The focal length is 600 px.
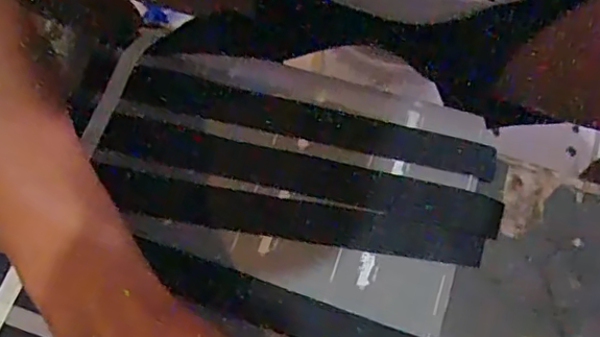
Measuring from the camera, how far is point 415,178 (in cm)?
37.5

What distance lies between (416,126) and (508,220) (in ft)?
0.273

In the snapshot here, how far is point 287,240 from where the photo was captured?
14.37 inches

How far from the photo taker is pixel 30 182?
31.0 cm

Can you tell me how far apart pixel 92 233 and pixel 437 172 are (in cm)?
20.6

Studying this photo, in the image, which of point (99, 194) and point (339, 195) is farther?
point (339, 195)

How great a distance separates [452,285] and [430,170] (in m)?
0.072

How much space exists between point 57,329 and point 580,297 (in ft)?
0.939

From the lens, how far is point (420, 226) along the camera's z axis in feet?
1.197

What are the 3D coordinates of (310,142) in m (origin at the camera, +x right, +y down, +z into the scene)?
(0.007, -0.017, 0.388)

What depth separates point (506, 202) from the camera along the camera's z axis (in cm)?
36.8

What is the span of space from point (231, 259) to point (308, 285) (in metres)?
0.049

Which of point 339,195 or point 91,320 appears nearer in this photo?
point 91,320

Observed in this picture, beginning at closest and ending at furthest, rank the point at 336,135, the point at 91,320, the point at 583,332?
1. the point at 91,320
2. the point at 583,332
3. the point at 336,135

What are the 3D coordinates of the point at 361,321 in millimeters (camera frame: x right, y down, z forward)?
(36, 89, 346)

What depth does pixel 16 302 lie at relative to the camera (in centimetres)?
35.7

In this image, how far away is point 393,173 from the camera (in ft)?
1.237

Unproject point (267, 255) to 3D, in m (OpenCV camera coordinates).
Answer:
(-0.019, 0.052, 0.362)

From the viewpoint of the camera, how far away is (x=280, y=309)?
347 millimetres

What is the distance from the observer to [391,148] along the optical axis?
0.383 m

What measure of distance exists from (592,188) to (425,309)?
0.134m

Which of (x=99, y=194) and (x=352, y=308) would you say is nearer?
(x=99, y=194)

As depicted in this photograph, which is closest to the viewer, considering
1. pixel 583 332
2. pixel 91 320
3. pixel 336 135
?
pixel 91 320
